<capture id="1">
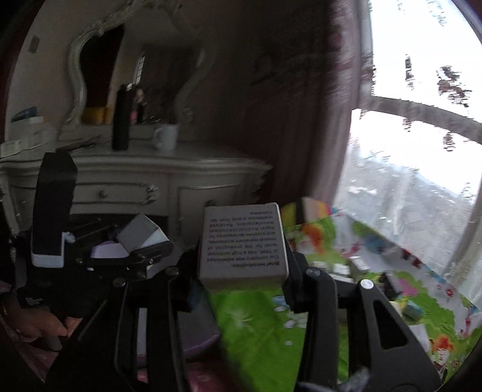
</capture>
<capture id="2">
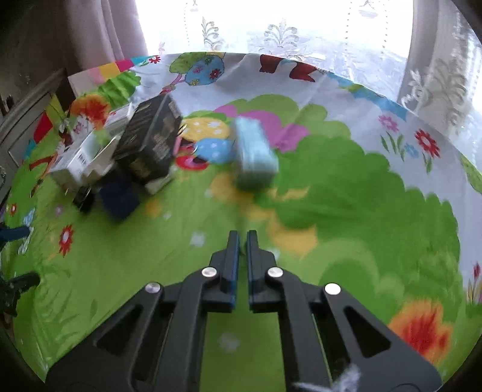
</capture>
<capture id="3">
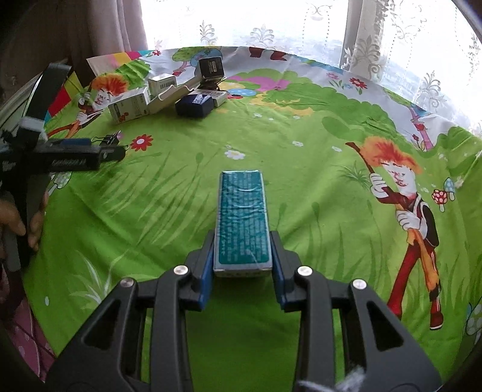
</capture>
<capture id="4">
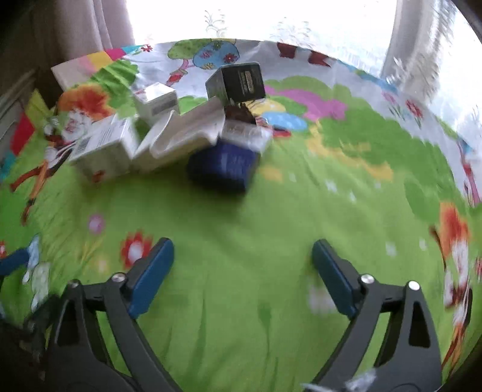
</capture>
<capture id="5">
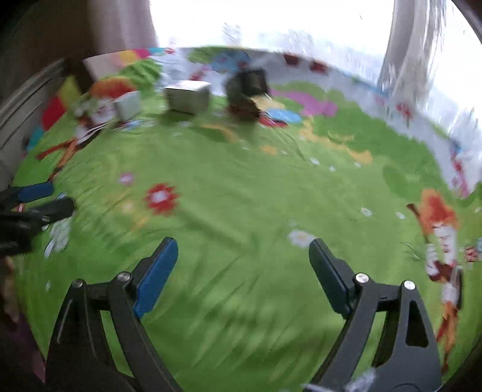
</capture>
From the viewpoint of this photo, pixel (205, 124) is 9in away.
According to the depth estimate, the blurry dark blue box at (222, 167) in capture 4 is 5in from the camera.
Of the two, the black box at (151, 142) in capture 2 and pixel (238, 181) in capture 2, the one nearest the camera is the black box at (151, 142) in capture 2.
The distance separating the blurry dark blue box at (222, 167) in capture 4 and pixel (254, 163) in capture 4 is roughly 1in.
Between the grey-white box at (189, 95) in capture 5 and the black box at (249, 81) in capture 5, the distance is 4in.
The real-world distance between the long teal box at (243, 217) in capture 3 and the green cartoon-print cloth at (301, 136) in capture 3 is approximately 6in.
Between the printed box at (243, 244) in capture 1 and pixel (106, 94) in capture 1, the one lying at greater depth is pixel (106, 94) in capture 1.
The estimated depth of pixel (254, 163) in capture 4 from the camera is 6in.
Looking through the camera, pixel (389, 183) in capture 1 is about 22in away.
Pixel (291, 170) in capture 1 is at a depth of 25in.
